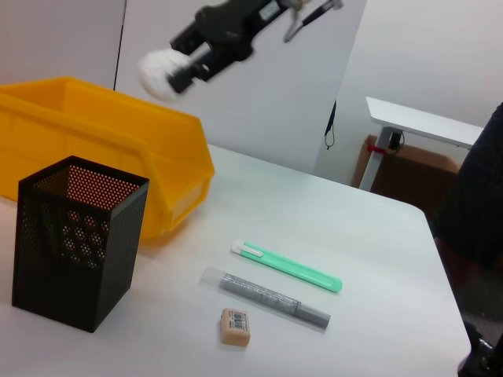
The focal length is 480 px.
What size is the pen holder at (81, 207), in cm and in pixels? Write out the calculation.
Physical size: about 13.0 cm
Edges: (59, 321), (88, 161)
Apparent size = sqrt((88 - 59)^2 + (321 - 161)^2) = 163 px
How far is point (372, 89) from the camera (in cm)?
261.7
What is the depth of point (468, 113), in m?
2.58
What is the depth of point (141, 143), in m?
0.45
